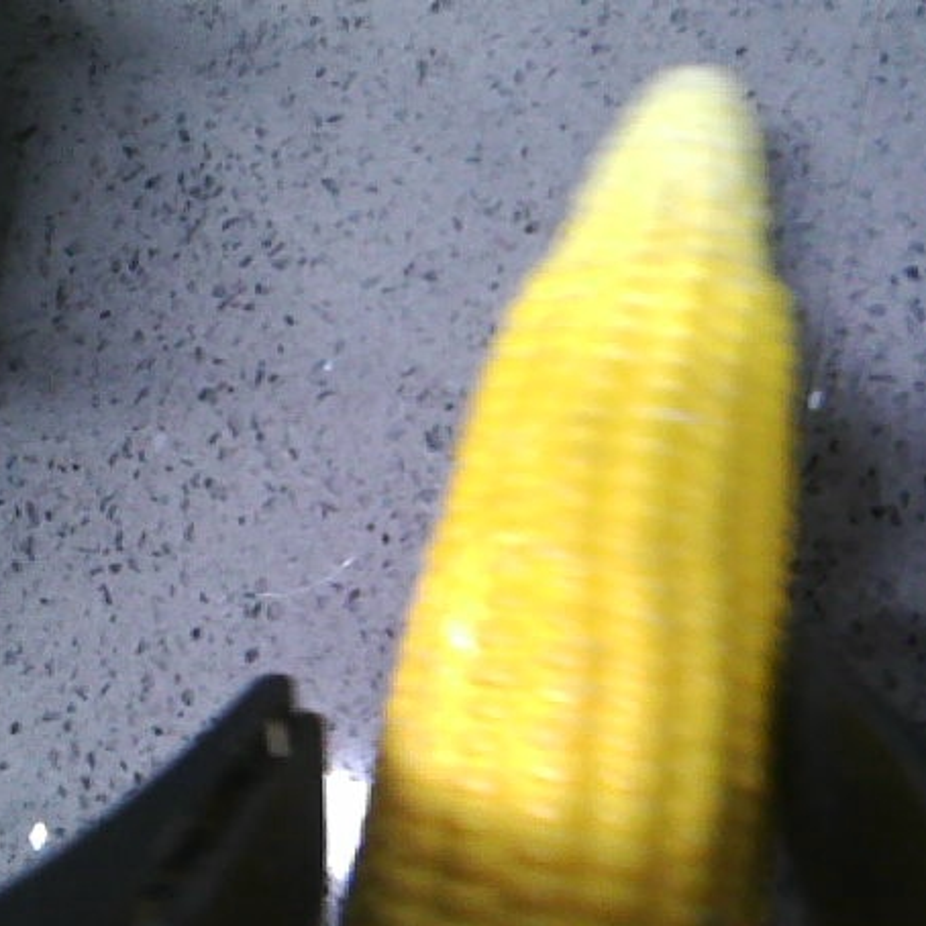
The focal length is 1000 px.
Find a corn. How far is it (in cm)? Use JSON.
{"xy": [566, 825], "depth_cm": 10.0}
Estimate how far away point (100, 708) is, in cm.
16.8
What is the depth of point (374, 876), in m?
0.106
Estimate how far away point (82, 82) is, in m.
0.201
